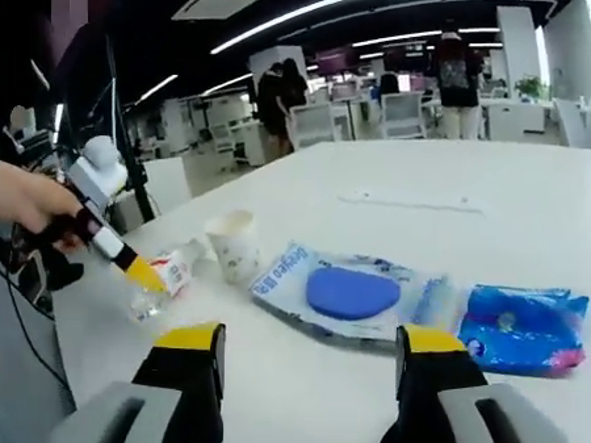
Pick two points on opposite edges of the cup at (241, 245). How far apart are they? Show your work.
Physical size ≈ 5.6 cm
Edge pixels: (217, 255), (258, 239)
Apparent size = √((258 - 217)² + (255 - 239)²) = 44 px
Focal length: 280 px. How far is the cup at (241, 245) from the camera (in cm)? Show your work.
Depth = focal length × physical size / apparent size = 280 × 5.6 / 44 = 35.6 cm
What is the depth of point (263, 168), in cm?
98.1
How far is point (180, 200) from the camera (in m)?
2.13
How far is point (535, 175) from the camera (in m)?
0.49
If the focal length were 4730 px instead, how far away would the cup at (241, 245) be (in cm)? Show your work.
Depth = focal length × physical size / apparent size = 4730 × 5.6 / 44 = 602.0 cm
